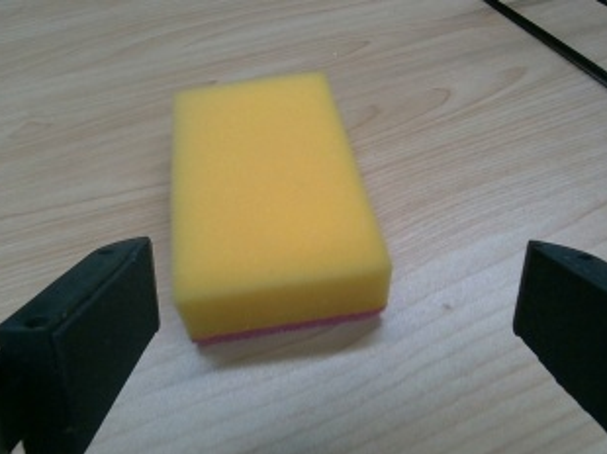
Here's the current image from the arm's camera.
What gripper opening do I need for the sponge @ (282,265)?
(A) 2.7 inches
(B) 5.9 inches
(C) 4.0 inches
(A)
